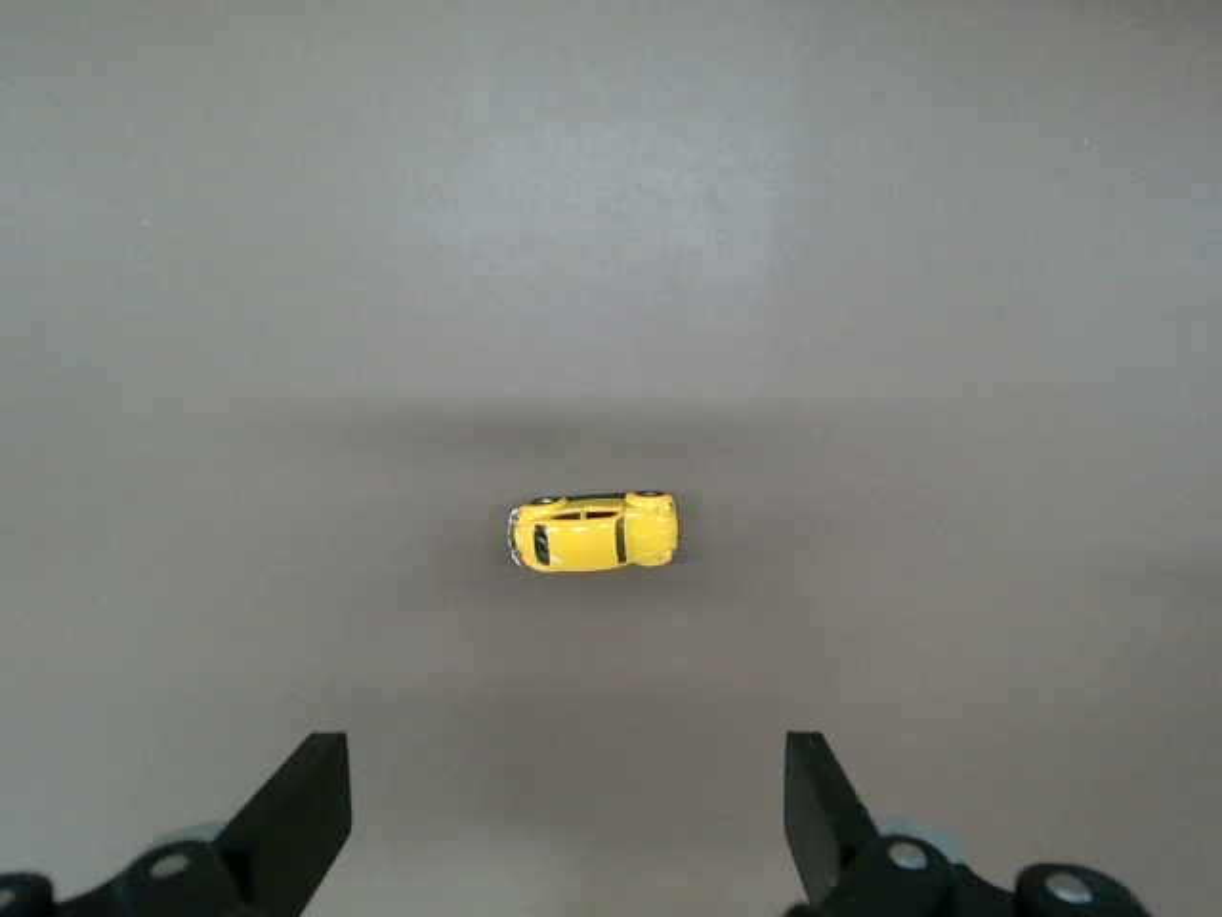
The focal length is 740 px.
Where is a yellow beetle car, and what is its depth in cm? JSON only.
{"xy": [587, 533], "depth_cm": 45.8}
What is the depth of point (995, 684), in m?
0.526
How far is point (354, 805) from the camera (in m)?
0.537
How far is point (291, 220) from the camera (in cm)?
45.0
